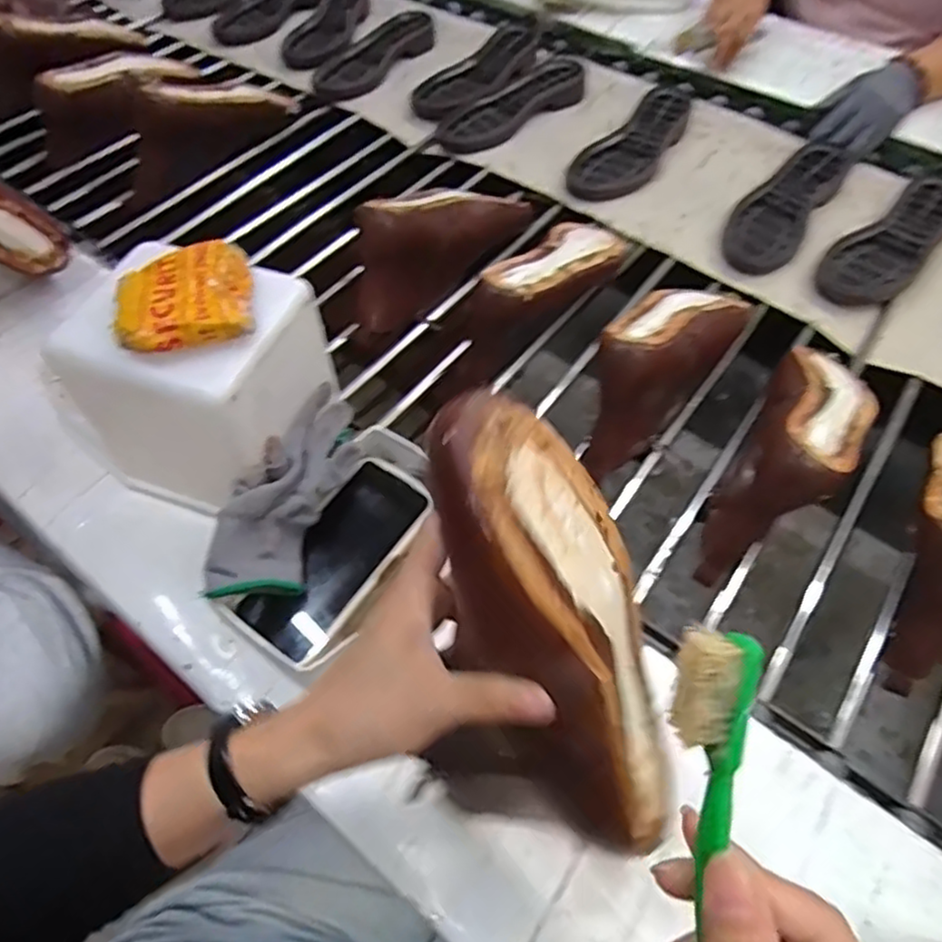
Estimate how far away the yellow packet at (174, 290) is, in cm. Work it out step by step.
Endpoints: (115, 296), (253, 296)
Physical size ≈ 9.3 cm
Size in pixels = 253 − 115 = 138 px
Focal length ≈ 680 px
Distance = focal length × physical size / size in pixels = 680 × 9.3 / 138 = 45.8 cm
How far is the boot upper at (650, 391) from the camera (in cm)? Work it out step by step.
Endpoints: (736, 296), (586, 469)
Physical size ≈ 21.9 cm
Size in pixels = √((736 − 586)² + (469 − 296)²) = 229 px
Distance = focal length × physical size / size in pixels = 680 × 21.9 / 229 = 65.0 cm
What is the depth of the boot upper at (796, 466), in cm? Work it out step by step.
Endpoints: (820, 352), (706, 586)
Physical size ≈ 22.8 cm
Size in pixels = √((820 − 706)² + (586 − 352)²) = 260 px
Distance = focal length × physical size / size in pixels = 680 × 22.8 / 260 = 59.6 cm
